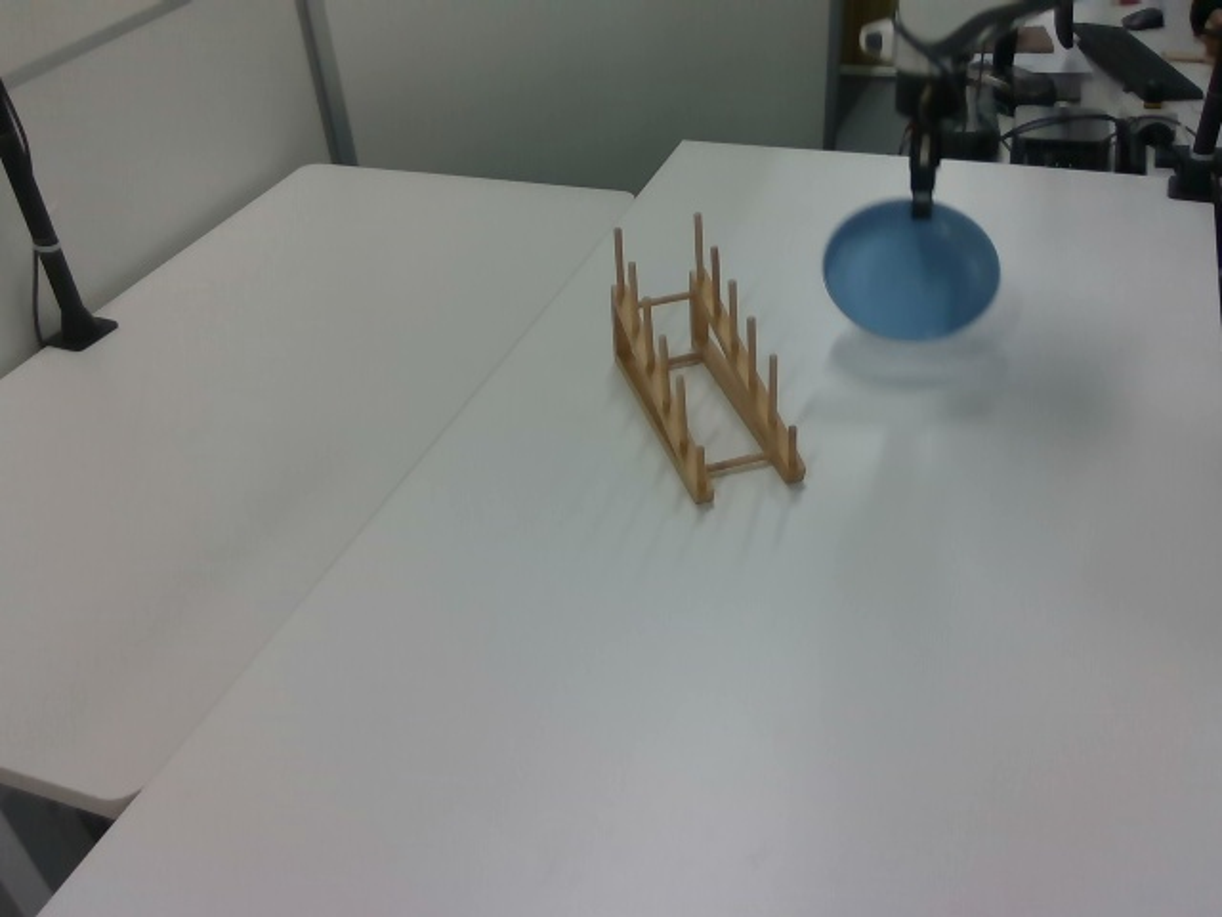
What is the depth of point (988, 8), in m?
1.055
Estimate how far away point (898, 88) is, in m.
1.285
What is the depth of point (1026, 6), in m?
1.031
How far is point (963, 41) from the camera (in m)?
1.093
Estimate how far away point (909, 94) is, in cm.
126.9
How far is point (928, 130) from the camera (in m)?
1.282
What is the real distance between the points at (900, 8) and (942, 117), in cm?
18.8
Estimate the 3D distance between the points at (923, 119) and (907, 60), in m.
0.068
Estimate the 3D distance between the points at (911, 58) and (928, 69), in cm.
2.2
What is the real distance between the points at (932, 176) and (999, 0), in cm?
27.1
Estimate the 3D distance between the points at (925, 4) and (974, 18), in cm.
4.9
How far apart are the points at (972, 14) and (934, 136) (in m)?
0.225
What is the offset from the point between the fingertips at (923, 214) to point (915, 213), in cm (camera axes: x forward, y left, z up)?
-0.9, 1.1, 0.0
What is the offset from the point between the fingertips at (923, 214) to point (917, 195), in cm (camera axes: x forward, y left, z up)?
-3.0, 1.5, 1.6
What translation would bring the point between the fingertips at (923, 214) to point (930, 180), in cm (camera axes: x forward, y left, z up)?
-7.7, 1.2, 2.2
